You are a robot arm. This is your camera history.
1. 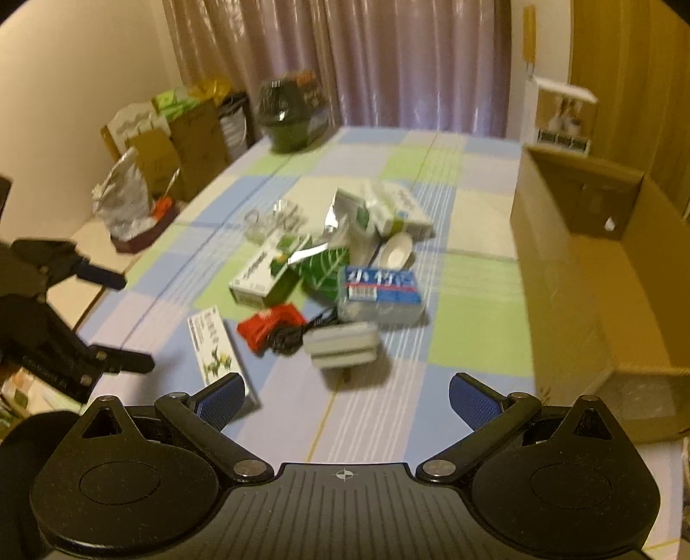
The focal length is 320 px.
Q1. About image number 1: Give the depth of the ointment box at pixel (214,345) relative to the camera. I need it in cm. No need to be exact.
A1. Around 30 cm.

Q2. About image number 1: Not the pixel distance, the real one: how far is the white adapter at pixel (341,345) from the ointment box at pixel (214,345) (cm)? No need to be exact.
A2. About 14 cm, straight-line.

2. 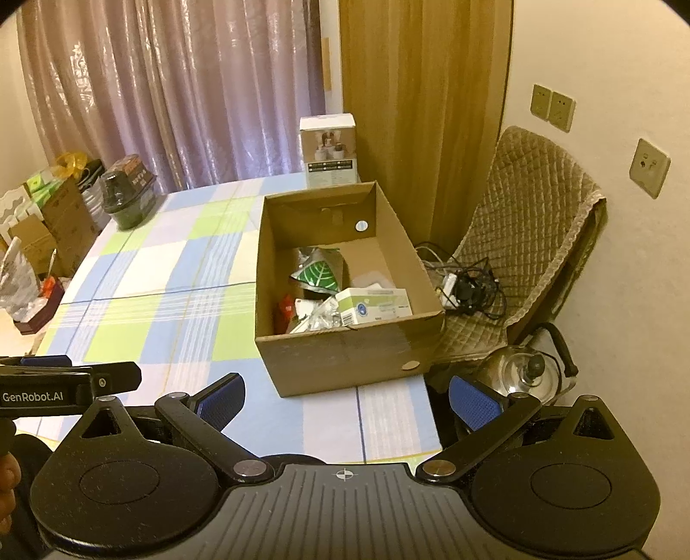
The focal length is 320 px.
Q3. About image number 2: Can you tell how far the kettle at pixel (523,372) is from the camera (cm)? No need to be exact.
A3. Roughly 58 cm from the viewpoint.

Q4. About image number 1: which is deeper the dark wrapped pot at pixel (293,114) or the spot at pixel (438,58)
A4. The spot at pixel (438,58) lies farther out.

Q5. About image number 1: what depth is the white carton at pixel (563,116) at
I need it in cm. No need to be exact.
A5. Roughly 43 cm from the viewpoint.

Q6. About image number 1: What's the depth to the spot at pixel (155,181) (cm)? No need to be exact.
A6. Looks like 112 cm.

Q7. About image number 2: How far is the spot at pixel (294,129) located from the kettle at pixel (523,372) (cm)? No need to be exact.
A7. About 155 cm.

